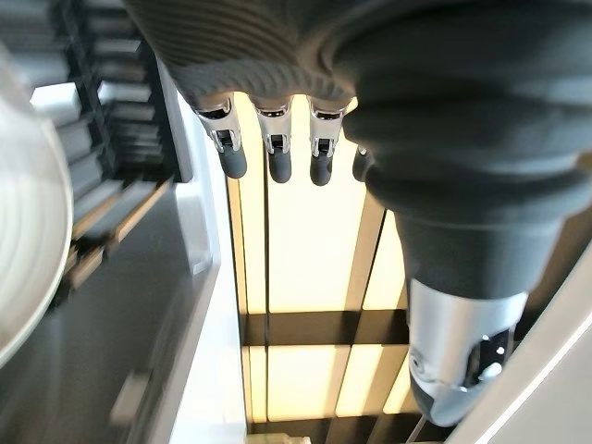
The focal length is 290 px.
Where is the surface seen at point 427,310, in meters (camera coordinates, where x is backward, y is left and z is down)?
(-0.071, -0.031, 0.018)

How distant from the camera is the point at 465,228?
0.188 feet

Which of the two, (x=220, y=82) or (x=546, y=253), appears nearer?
(x=546, y=253)

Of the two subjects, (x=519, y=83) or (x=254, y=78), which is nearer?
(x=519, y=83)

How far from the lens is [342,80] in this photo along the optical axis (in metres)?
0.061

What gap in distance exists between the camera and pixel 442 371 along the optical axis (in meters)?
0.076

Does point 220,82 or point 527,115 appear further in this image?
point 220,82

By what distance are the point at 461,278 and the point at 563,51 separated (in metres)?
0.042

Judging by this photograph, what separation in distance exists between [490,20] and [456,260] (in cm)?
4.1

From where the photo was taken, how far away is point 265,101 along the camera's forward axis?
0.396 ft

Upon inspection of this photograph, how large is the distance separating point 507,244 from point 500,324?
21mm

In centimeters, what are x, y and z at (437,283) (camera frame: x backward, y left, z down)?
(-6.6, -3.1, 1.0)

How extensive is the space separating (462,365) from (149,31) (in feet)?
0.370

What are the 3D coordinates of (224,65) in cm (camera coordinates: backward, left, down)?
(-7.8, 2.1, -4.6)

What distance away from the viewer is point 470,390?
7.6cm

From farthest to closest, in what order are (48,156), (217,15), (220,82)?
(48,156)
(220,82)
(217,15)

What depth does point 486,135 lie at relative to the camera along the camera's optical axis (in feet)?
0.152

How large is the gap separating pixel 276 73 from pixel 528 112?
0.195 feet

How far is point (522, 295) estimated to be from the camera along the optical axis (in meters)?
0.063

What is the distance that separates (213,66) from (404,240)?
0.223ft

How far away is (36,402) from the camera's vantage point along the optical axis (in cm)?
18.7

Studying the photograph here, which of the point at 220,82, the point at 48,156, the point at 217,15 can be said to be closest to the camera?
the point at 217,15

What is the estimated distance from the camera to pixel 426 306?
0.234ft
